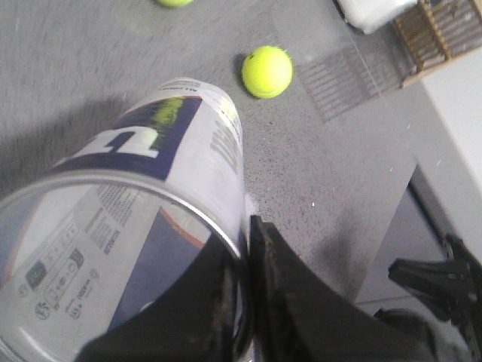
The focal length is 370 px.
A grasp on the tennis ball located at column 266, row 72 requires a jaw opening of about 64 mm.
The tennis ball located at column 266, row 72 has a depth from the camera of 461 mm.
